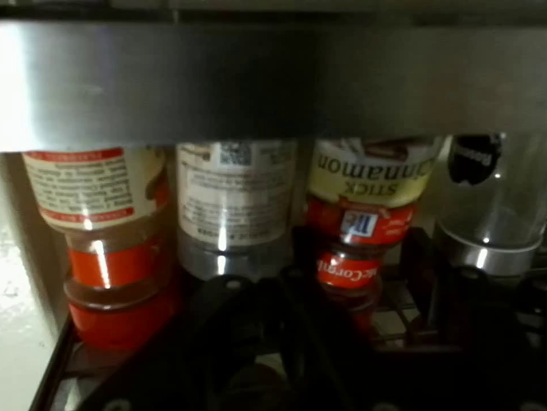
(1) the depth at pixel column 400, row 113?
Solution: 0.094 m
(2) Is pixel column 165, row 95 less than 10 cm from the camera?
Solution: Yes
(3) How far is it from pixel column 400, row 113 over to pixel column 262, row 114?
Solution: 0.032 m
